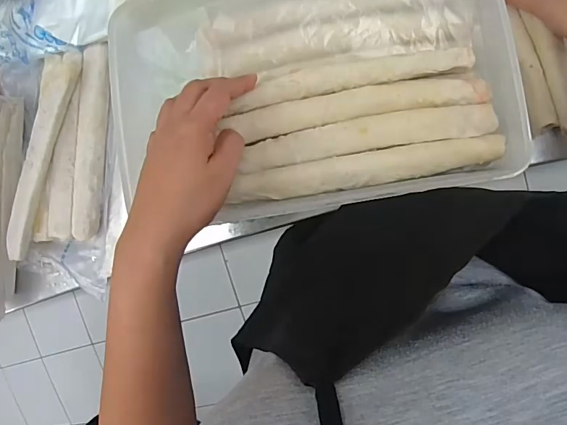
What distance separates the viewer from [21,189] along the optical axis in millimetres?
397

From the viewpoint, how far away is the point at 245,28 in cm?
34.3

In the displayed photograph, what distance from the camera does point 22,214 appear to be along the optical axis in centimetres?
39.7

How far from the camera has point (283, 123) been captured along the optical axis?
1.074 feet

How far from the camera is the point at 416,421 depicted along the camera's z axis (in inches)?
5.40

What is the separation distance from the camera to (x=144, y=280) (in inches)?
10.06

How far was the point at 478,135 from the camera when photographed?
11.71 inches

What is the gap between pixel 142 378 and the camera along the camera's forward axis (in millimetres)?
253

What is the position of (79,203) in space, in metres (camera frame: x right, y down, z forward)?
(-0.203, -0.014, 0.409)

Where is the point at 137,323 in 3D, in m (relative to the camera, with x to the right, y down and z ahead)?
(-0.090, 0.064, 0.254)

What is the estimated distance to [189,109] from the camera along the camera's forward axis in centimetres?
28.8

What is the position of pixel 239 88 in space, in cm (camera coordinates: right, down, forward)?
(-3.3, -9.0, 31.5)
